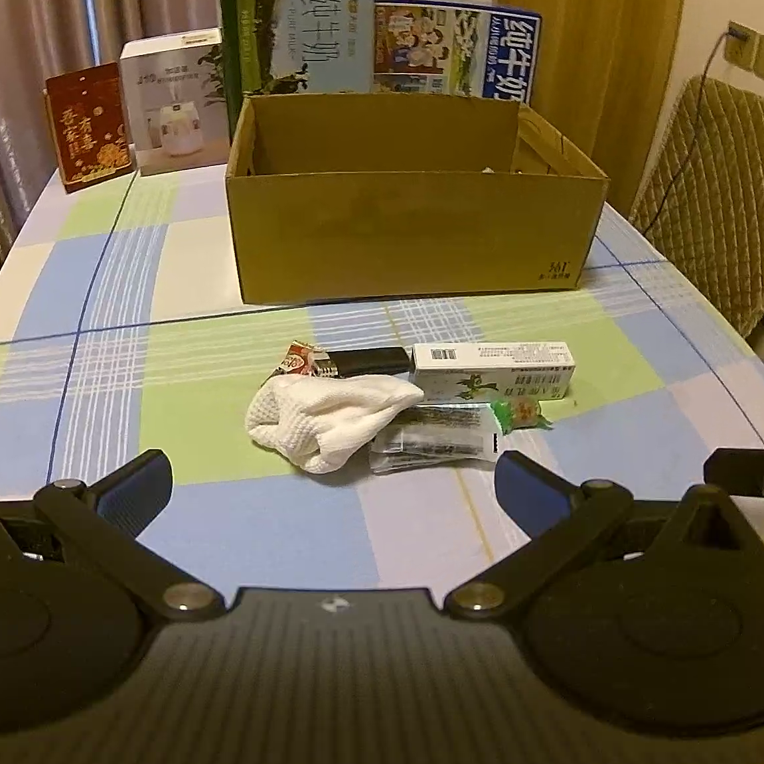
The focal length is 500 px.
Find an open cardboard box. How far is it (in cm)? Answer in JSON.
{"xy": [414, 232], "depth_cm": 40.4}
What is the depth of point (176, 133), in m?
0.610
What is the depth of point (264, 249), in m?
0.404
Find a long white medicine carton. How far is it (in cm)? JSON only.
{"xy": [494, 372], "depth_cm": 34.5}
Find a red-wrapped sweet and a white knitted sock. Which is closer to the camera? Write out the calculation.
Red-wrapped sweet: at (298, 356), depth ≈ 38.1 cm
White knitted sock: at (331, 421), depth ≈ 29.4 cm
Depths: 29.4 < 38.1
Closer: white knitted sock
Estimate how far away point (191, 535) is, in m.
0.283
